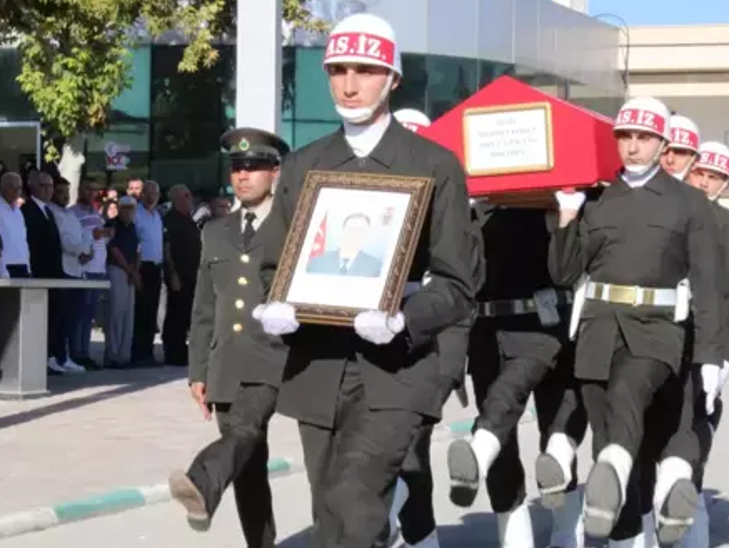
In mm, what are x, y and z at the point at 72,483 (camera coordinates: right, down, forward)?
(-1800, 1291, 11619)

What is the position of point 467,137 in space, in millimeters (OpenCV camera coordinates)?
(477, -626, 8664)

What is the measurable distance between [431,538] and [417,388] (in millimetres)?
2290

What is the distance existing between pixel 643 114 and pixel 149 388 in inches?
418

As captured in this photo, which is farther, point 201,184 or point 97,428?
point 201,184

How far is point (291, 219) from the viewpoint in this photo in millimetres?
6040

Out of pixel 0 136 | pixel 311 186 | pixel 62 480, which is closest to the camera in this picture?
pixel 311 186

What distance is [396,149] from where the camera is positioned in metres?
6.00

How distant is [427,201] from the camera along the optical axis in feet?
18.9

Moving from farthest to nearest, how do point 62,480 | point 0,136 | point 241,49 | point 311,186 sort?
point 0,136 → point 241,49 → point 62,480 → point 311,186

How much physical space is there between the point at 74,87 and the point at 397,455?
2463cm

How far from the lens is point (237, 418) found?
7533 mm

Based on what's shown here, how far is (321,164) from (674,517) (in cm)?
293

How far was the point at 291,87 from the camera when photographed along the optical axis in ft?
112

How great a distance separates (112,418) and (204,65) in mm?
18624

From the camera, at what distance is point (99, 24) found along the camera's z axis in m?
29.9

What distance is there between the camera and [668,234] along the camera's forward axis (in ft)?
26.7

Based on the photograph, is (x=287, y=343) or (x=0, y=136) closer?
(x=287, y=343)

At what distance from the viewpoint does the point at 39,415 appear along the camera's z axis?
1536 cm

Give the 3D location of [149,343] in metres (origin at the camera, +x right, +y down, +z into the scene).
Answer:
(-2.39, 0.77, 20.94)

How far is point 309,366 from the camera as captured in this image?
5978 mm

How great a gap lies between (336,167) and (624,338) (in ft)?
7.91

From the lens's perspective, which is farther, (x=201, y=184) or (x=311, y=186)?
(x=201, y=184)
